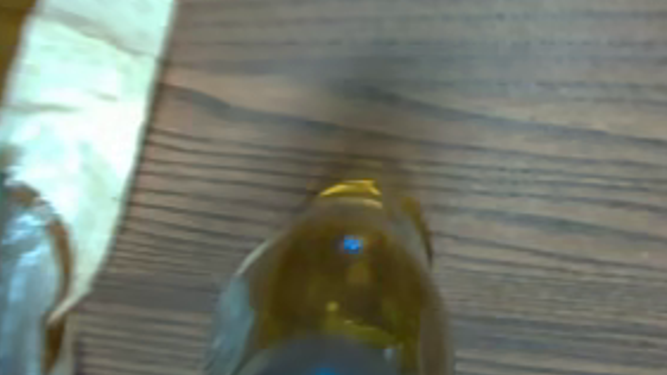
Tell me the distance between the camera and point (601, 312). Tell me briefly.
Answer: The image puts point (601, 312) at a depth of 25.5 cm.
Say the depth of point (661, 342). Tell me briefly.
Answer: Measured from the camera, point (661, 342) is 25.4 cm away.
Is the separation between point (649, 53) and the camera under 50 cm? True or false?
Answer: True
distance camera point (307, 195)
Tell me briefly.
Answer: In camera coordinates, point (307, 195) has a depth of 26.1 cm.
